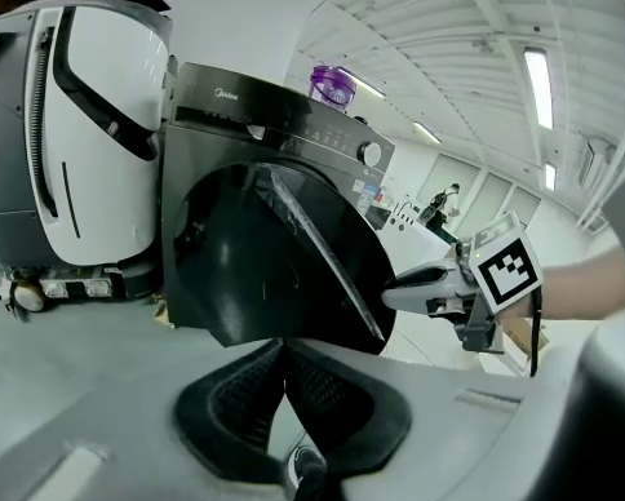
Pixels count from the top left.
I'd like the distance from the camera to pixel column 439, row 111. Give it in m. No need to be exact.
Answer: Looking through the camera, pixel column 439, row 111 is about 3.14 meters away.
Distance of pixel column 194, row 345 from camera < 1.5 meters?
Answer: Yes
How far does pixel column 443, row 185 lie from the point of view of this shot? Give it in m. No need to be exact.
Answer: The camera is separated from pixel column 443, row 185 by 4.88 meters.
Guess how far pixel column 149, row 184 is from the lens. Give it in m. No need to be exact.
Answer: Measured from the camera, pixel column 149, row 184 is 0.49 meters away.
